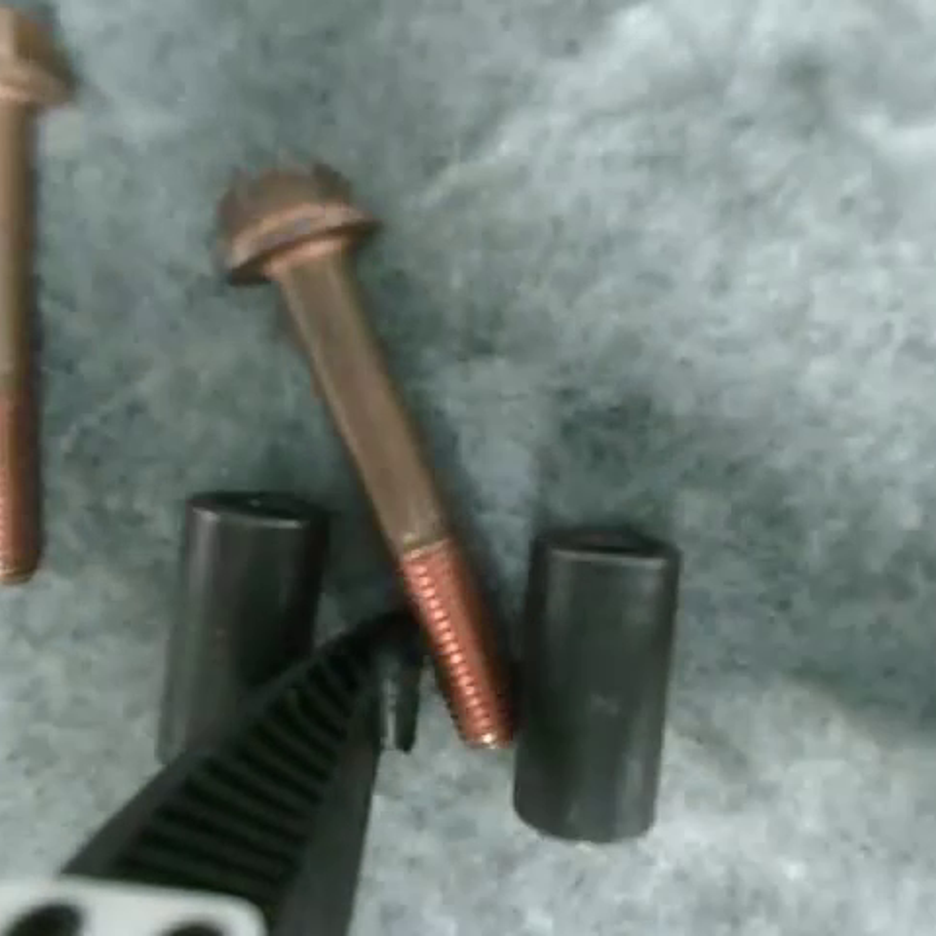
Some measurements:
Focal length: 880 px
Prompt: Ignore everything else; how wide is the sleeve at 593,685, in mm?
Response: Maybe 18 mm.

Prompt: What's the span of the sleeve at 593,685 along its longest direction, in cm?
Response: It comes to about 3.8 cm.

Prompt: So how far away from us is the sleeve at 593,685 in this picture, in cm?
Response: 10.3 cm from the camera.

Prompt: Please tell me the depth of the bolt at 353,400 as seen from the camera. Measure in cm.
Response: The depth is 10.8 cm.

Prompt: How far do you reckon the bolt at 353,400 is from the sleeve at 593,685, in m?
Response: My estimate is 0.045 m.

